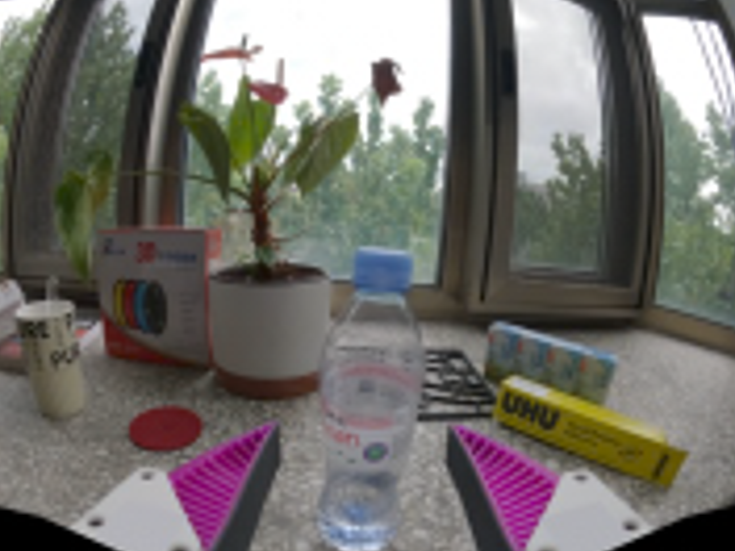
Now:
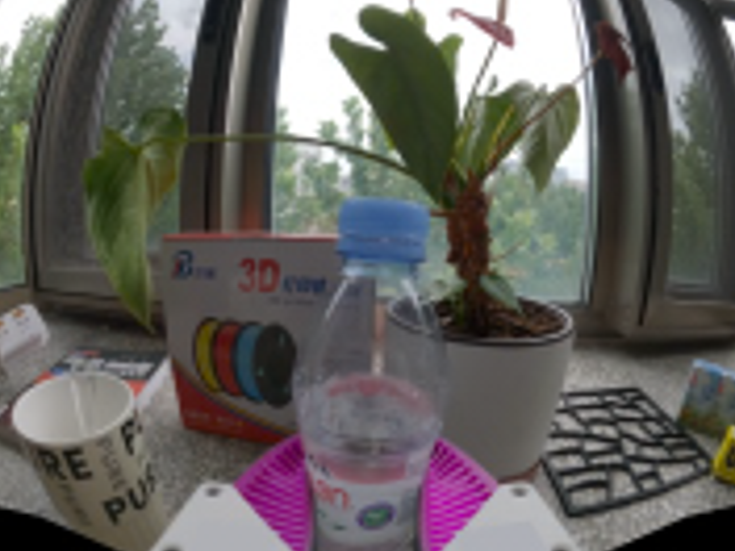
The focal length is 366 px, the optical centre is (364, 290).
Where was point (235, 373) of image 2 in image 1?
[134, 313]
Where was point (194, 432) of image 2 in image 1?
[113, 357]
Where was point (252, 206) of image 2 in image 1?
[169, 209]
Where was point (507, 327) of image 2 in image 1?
[283, 281]
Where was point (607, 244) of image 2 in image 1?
[456, 232]
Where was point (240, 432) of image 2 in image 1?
[138, 354]
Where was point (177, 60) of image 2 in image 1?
[120, 95]
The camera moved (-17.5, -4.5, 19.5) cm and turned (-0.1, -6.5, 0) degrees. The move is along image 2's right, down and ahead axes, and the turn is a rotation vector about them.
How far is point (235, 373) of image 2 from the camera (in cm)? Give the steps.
Same point in image 1: (134, 313)
Lens distortion: too large to triangulate
Estimated depth ≈ 32.9 cm
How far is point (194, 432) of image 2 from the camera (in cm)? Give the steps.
Same point in image 1: (113, 357)
Lens distortion: too large to triangulate
Estimated depth ≈ 34.9 cm
